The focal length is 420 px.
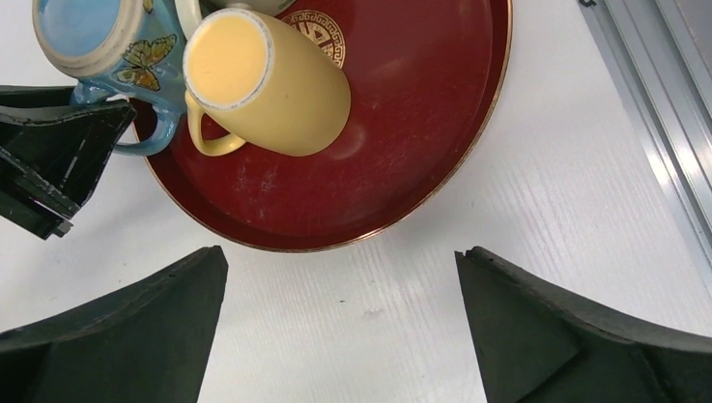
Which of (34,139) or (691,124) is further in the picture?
(691,124)

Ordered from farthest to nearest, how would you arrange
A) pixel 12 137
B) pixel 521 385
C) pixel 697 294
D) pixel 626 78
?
pixel 626 78
pixel 697 294
pixel 12 137
pixel 521 385

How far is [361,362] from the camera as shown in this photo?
12.05 inches

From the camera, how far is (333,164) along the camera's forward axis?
12.34 inches

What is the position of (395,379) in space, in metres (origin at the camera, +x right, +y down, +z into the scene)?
(0.028, 0.128, 0.299)

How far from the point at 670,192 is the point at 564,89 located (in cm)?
9.1

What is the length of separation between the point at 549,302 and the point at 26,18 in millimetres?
538

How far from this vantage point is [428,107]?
29.5cm

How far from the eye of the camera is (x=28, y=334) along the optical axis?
0.070 metres

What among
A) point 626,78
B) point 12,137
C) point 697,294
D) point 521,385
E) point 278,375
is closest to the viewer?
point 521,385

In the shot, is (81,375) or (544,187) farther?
(544,187)

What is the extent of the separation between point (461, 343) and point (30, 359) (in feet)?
0.885

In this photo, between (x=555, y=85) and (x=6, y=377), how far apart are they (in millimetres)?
301

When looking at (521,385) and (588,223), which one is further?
(588,223)

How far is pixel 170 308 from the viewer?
0.101m

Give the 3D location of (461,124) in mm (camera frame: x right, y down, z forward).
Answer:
(72, -53, 287)

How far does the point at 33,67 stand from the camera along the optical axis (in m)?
0.409

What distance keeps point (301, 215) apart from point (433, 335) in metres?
0.130

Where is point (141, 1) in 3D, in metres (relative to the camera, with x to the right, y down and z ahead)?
(-0.125, -0.116, 0.238)

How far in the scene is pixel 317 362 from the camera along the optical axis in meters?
0.316

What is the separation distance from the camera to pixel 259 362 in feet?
1.082

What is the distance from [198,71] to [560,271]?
252 mm

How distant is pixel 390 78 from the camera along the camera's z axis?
0.303 m
